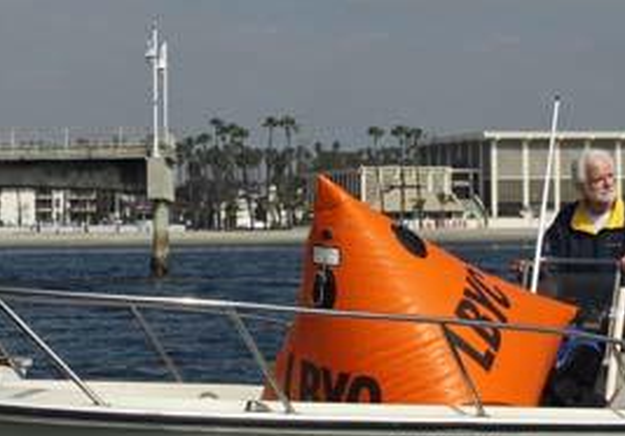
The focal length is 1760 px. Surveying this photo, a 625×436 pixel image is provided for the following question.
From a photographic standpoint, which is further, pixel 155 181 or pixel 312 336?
pixel 155 181

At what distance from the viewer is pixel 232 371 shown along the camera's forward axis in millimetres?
25023

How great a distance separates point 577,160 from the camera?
1067 centimetres

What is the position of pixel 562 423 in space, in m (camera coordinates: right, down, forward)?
(1.31, 1.08, 9.26)

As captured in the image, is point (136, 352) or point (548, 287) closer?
point (548, 287)

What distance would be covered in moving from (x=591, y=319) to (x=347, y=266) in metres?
1.84

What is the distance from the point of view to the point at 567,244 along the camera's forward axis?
432 inches

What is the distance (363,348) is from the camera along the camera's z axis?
31.2 ft

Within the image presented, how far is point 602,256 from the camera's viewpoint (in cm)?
1079

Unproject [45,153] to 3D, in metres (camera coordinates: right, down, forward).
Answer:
(-12.02, -2.90, 79.31)

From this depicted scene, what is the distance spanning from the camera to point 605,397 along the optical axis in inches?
397

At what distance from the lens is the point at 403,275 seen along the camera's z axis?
9.61 m

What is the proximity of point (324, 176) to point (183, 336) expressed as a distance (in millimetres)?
24295

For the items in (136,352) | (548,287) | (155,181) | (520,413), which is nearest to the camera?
(520,413)

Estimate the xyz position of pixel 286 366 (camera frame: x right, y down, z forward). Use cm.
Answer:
(-14, 84, 991)

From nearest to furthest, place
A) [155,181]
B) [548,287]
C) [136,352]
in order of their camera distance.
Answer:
[548,287] → [136,352] → [155,181]

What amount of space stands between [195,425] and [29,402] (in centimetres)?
93

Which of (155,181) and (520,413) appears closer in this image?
(520,413)

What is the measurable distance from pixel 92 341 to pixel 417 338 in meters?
23.9

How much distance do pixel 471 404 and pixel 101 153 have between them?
70.6 metres

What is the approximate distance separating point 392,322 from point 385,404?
465 mm

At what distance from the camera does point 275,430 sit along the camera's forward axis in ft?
29.3

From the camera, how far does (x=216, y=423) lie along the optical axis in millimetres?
8872
